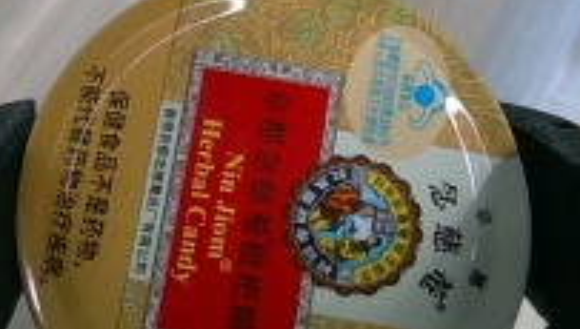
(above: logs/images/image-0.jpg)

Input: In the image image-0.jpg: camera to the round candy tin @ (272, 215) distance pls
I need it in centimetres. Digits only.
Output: 8.1
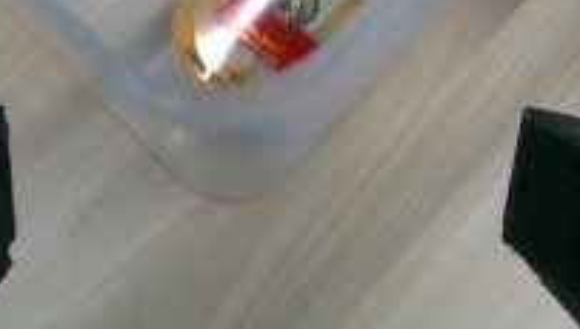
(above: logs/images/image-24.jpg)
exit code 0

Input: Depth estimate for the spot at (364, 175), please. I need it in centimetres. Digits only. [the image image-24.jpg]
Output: 22.7
